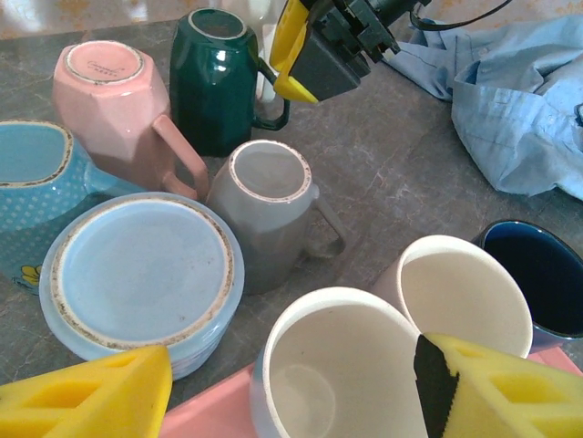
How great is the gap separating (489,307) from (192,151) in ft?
0.743

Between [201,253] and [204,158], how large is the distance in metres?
0.174

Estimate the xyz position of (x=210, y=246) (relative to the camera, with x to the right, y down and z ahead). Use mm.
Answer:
(-43, 15, 203)

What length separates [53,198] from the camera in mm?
188

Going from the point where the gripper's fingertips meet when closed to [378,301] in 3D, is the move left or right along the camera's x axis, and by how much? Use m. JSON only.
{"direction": "right", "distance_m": 0.045}

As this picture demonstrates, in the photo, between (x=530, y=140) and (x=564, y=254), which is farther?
(x=530, y=140)

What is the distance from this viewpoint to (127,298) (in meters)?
0.178

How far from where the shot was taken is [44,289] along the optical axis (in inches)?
6.78

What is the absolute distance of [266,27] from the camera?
362 mm

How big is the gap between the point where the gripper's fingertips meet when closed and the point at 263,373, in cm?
6.4

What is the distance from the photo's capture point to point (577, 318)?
244 mm

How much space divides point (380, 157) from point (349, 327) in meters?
0.260

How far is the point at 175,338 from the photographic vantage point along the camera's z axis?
17.1 cm

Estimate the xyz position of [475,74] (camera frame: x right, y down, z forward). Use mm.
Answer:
(242, -187, 457)

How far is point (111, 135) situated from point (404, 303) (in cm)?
20.9

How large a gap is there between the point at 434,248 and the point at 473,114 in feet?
0.904

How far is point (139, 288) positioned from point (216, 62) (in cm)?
18.7

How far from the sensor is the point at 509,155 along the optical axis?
0.403 meters

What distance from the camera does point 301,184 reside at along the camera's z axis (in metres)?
0.222

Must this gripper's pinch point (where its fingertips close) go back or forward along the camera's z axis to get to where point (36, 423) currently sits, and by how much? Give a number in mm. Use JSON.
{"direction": "back", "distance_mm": 35}

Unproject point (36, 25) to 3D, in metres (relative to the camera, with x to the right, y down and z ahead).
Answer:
(-0.284, -0.220, 0.403)

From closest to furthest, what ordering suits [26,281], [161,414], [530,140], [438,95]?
[161,414] → [26,281] → [530,140] → [438,95]

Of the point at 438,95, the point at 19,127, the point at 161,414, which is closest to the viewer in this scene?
the point at 161,414

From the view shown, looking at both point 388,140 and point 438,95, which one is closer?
point 388,140

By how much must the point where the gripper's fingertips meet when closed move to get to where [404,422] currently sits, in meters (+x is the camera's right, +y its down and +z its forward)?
(0.056, 0.064, 0.080)

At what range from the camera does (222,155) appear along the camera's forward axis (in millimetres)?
356

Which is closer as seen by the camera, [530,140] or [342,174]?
[342,174]
